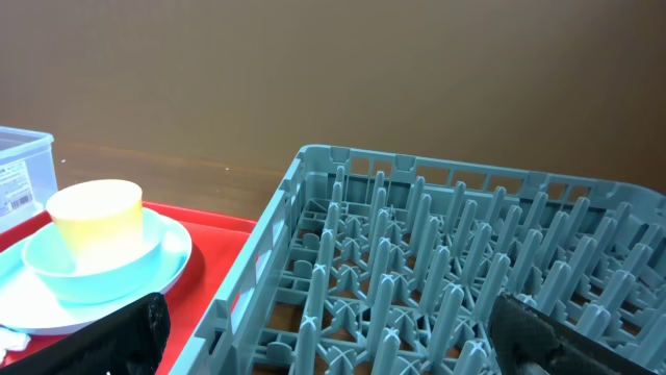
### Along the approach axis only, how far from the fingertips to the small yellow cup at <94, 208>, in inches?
8in.

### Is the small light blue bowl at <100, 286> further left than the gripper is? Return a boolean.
True

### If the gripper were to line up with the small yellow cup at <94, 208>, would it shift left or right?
Left.

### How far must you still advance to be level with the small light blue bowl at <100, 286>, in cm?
16cm.

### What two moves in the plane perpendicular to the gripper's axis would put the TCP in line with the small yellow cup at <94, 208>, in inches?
Left by 9in, down by 3in.

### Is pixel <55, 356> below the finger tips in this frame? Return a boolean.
True.

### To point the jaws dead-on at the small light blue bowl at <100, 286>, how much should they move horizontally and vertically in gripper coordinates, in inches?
Left by 8in, down by 5in.

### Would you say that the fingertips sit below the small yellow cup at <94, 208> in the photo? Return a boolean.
True.

